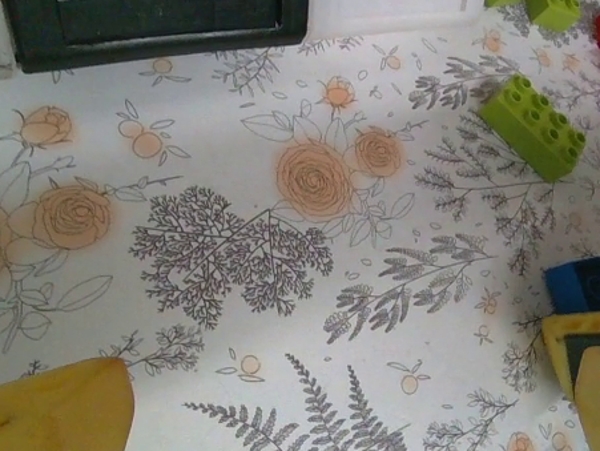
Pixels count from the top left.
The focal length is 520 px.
Measured point to point, the black bin at pixel 154,9 and pixel 41,298 are 12 centimetres apart.
The photo places the black bin at pixel 154,9 at a depth of 21 centimetres.
A string stretched from pixel 423,443 to pixel 403,133 would measure 16 centimetres.
The distance between the lens and pixel 81,200 is 21 centimetres.
In terms of distance to the camera, between pixel 403,133 and pixel 200,41 the larger belongs to pixel 403,133.
